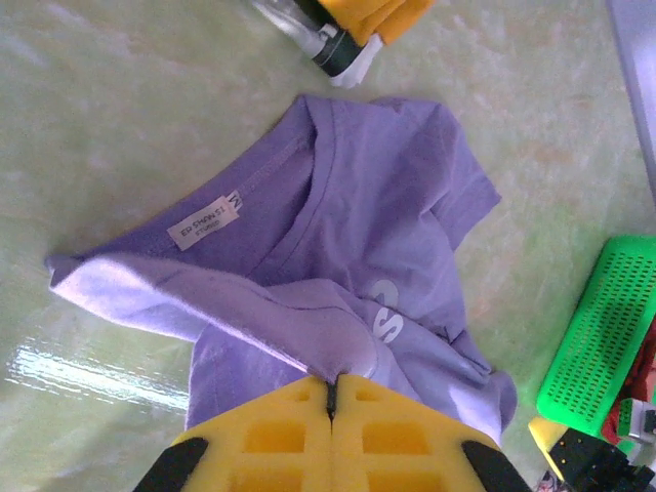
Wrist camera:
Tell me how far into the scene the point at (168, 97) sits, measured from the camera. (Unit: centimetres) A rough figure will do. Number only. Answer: 22
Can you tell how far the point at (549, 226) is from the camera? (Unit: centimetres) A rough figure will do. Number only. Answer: 50
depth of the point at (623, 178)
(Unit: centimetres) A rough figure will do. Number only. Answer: 60
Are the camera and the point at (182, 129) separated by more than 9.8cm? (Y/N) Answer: Y
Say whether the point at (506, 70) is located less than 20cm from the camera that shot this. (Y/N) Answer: N
